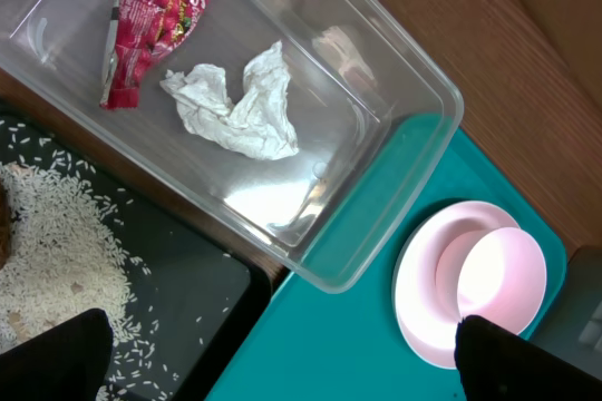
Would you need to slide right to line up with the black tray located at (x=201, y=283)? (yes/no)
no
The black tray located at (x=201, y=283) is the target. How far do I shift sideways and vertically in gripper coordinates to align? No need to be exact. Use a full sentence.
The alignment correction needed for the black tray located at (x=201, y=283) in the end effector's frame is 8 centimetres left and 14 centimetres down.
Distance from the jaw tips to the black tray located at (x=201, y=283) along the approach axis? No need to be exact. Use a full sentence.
Depth-wise, along the approach, the black tray located at (x=201, y=283) lies in front of the fingers by 19 centimetres.
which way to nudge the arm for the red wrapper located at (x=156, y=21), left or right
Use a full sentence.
With the gripper as reference, the red wrapper located at (x=156, y=21) sits to the left.
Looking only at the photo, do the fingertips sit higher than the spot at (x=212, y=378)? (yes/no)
Yes.
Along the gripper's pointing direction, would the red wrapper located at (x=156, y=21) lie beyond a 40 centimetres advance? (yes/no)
no
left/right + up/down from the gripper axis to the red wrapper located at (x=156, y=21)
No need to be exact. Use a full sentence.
In the gripper frame, pointing the fingers straight at the red wrapper located at (x=156, y=21) calls for a shift of 10 centimetres left and 7 centimetres up.
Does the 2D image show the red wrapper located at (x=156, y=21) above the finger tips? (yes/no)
Yes.
